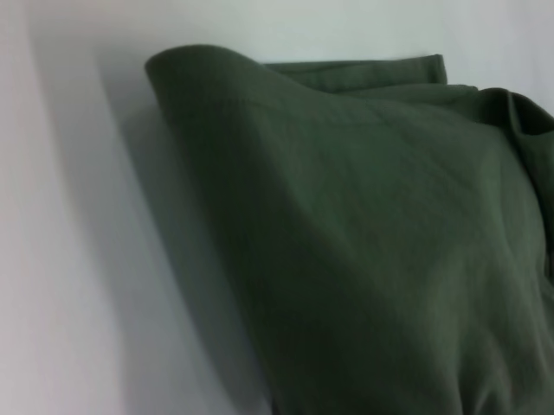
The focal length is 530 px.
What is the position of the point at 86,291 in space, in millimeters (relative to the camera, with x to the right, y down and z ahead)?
(-52, 23, 150)

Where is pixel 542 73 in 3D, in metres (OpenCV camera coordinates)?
(0.263, -0.134, 0.517)

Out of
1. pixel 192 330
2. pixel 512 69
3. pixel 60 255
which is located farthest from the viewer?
pixel 512 69

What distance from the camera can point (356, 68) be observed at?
0.267 meters

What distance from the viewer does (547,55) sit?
543mm

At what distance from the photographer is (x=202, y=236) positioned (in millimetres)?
183

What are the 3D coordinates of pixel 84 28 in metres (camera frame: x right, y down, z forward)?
(-0.057, -0.056, 0.162)

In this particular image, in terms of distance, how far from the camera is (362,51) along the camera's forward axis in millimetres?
278

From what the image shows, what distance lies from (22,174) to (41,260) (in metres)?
0.024

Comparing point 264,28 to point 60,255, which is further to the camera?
point 264,28

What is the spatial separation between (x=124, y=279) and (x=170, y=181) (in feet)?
0.120

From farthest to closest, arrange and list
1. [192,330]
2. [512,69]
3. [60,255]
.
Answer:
1. [512,69]
2. [192,330]
3. [60,255]

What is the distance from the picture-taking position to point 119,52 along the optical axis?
0.558 feet

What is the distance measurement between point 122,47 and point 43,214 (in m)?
0.062

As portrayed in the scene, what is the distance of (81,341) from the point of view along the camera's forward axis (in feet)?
0.480

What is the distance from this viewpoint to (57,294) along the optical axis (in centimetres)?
14.4

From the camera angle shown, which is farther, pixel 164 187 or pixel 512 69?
pixel 512 69

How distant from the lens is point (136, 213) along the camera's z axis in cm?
16.5

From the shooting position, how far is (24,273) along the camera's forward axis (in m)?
0.138

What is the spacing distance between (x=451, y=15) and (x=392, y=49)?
10.1 centimetres

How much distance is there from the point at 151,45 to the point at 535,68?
443 mm

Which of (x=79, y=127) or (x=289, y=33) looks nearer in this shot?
(x=79, y=127)
